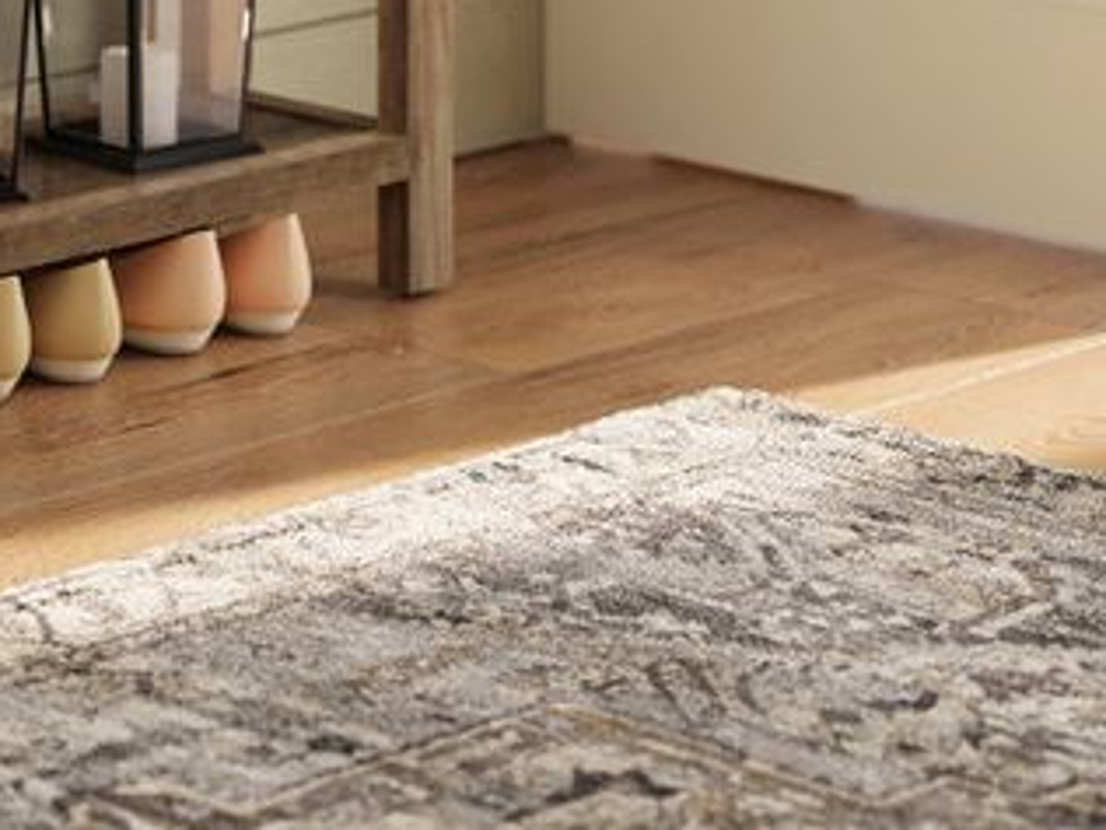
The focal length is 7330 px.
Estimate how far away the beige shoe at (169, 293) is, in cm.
590.6
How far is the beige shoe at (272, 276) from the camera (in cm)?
600.7
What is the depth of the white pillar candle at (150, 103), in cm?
594.2
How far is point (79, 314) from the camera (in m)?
5.786
